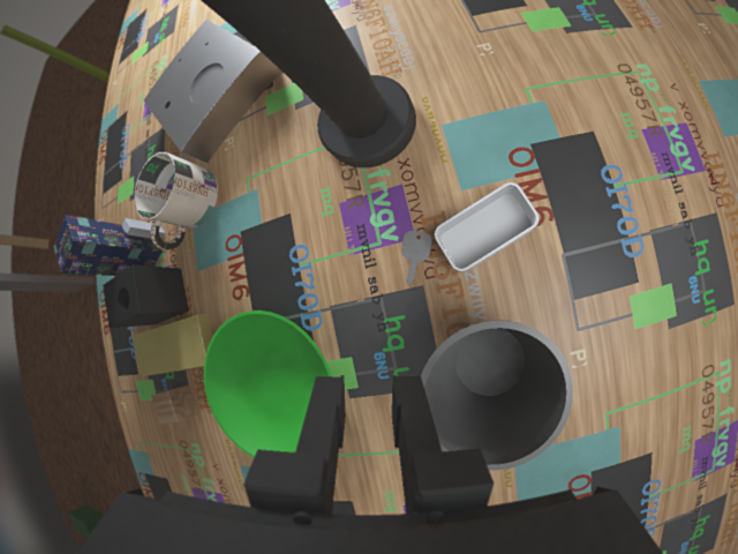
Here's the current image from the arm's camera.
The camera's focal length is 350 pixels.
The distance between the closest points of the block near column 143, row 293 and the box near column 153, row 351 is 0.7 cm.
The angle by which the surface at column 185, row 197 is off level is 90°.
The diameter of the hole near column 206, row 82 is 5.3 cm.
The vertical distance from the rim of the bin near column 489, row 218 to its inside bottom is 2.6 cm.
